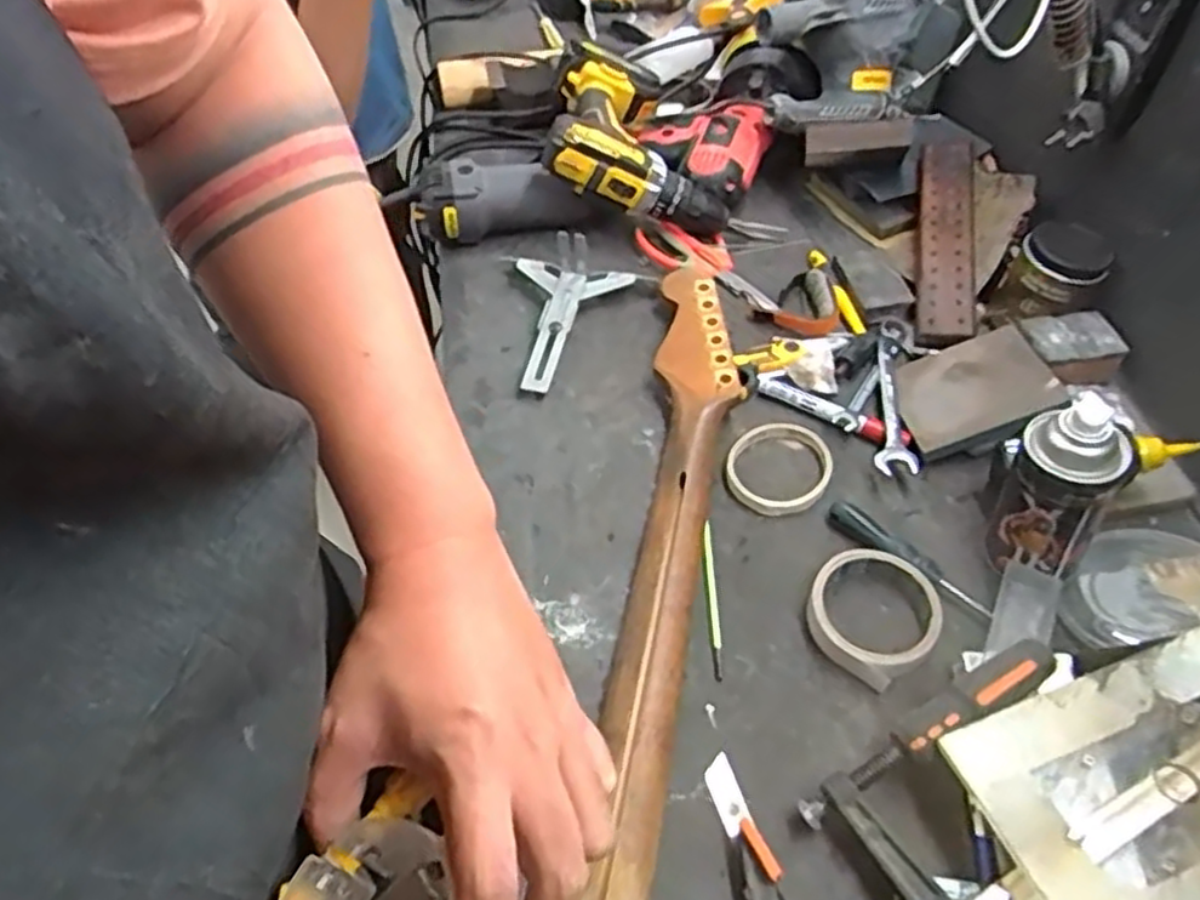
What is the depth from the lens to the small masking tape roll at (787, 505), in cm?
69.6
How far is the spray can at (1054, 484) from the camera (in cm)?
59.1
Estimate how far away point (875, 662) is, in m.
0.598
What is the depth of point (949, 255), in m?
0.803
